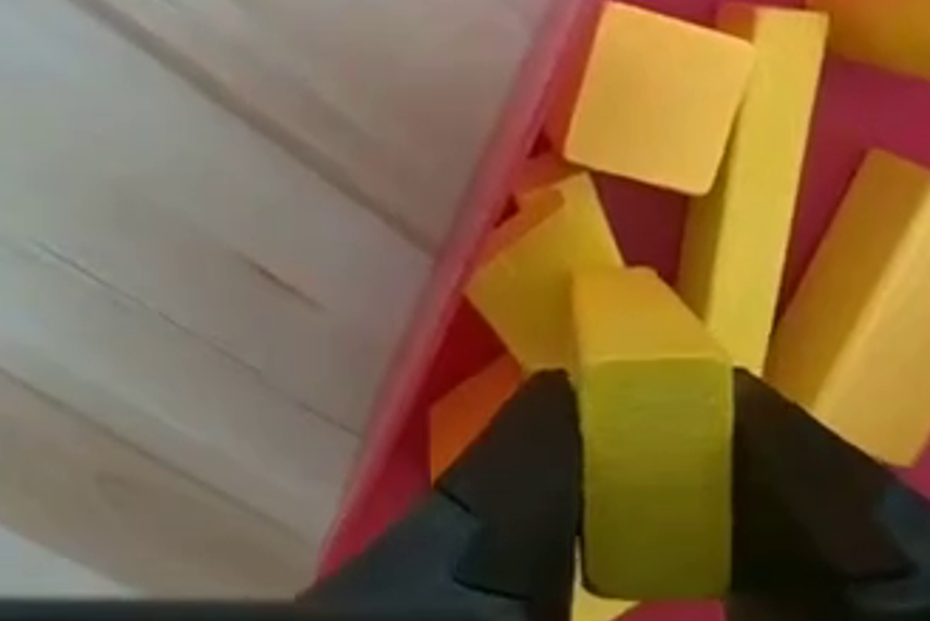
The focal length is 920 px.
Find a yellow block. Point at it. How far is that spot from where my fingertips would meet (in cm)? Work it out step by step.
Where the fingertips would meet: pixel (622, 412), depth: about 10.9 cm
Yellow block: pixel (656, 423), depth: about 8.7 cm
Ahead = object depth - fingertip depth = 8.7 - 10.9 = -2.2 cm
Right of the fingertips: about 0.1 cm
Down from the fingertips: about -0.3 cm
Straight-line distance = sqrt(ahead^2 + right^2 + down^2) = sqrt((-2.2)^2 + 0.1^2 + (-0.3)^2) = 2.2 cm
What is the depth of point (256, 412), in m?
0.21
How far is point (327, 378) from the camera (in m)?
0.21
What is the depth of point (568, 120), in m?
0.17
